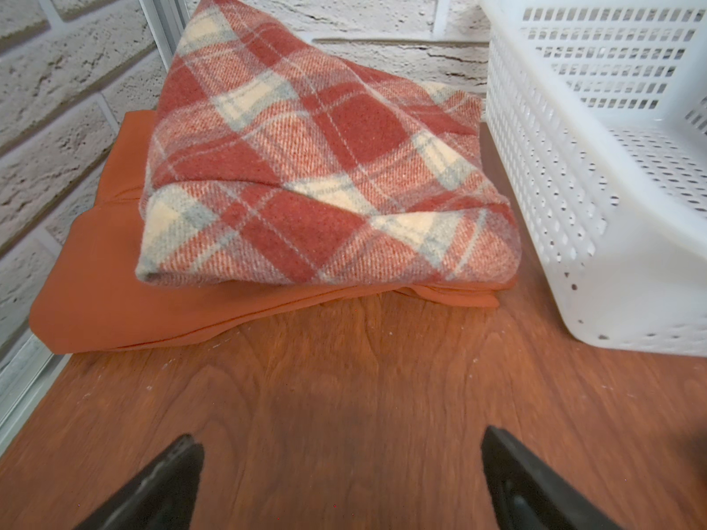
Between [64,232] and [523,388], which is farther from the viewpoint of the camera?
[64,232]

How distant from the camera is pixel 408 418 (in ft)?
0.510

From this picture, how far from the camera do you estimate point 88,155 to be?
0.262 metres

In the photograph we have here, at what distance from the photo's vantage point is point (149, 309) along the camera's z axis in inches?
6.84

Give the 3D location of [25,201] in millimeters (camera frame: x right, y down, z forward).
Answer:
(-246, -45, 217)

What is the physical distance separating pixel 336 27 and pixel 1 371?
41.0cm

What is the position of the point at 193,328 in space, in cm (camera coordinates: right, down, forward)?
(-9.2, 3.4, 16.7)

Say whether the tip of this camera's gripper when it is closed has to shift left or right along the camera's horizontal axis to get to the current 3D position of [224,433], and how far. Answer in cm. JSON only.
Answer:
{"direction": "left", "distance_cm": 6.4}

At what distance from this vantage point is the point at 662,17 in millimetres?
290

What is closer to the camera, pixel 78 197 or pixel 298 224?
pixel 298 224

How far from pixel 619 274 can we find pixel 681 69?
1.112ft

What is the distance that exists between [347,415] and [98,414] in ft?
0.446

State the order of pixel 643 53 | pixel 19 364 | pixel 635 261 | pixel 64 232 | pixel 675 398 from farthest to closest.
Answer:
pixel 643 53
pixel 64 232
pixel 19 364
pixel 675 398
pixel 635 261

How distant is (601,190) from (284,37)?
207mm

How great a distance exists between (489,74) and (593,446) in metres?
0.316

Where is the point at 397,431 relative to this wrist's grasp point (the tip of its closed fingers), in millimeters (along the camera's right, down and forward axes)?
(25, 28, 57)

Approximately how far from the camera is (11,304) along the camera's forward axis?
0.212 meters

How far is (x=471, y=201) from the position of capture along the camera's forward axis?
0.167 metres

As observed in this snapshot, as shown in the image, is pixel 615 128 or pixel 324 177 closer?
pixel 324 177

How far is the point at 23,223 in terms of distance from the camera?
216mm

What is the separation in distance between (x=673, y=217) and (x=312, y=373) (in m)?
0.163

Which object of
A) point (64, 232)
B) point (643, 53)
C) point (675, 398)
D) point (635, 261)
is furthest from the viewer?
point (643, 53)

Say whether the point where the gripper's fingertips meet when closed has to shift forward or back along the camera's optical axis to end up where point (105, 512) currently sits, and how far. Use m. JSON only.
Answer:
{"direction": "back", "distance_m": 0.034}

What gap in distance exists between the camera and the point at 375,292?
198mm

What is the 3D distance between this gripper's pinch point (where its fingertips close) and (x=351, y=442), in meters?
0.062

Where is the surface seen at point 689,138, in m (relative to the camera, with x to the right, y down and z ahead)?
(0.340, -0.120, 0.309)

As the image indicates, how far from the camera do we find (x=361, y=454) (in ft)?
0.475
